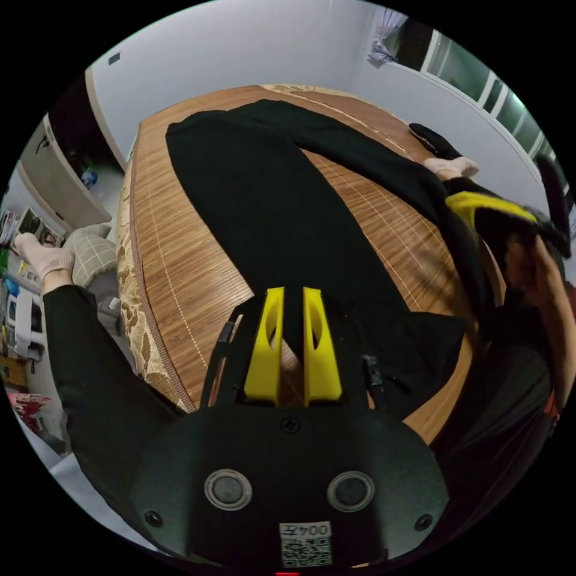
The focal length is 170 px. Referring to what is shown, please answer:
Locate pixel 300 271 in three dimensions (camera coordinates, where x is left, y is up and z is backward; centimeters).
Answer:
(-1.3, 2.8, -22.1)

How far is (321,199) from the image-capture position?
0.263 m

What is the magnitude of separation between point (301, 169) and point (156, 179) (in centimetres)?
32.3

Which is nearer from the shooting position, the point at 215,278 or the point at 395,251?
the point at 215,278

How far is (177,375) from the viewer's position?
0.531 ft

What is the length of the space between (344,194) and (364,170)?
113 mm

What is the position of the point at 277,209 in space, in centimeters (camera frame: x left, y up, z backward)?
(2.1, 13.0, -24.7)

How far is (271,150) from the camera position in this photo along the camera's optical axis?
295 mm

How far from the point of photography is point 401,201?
11.91 inches

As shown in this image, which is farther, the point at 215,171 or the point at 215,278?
the point at 215,171

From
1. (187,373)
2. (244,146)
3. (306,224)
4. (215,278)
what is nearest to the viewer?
(187,373)

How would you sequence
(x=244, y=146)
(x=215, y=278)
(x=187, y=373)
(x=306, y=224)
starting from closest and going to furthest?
(x=187, y=373) < (x=215, y=278) < (x=306, y=224) < (x=244, y=146)

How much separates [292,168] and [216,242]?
211 mm

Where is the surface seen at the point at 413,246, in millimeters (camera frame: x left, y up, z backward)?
(-234, 89, -264)

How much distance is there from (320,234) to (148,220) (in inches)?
11.76

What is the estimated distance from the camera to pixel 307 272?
22.1cm

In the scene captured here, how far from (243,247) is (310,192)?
15.7 centimetres

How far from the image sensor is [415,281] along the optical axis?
0.240m

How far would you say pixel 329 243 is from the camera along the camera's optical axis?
0.239 metres

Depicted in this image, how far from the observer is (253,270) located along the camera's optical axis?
218 millimetres

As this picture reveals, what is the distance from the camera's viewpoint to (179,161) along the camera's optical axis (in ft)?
0.875

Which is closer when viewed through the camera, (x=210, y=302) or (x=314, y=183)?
(x=210, y=302)

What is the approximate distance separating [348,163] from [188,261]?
1.272 feet
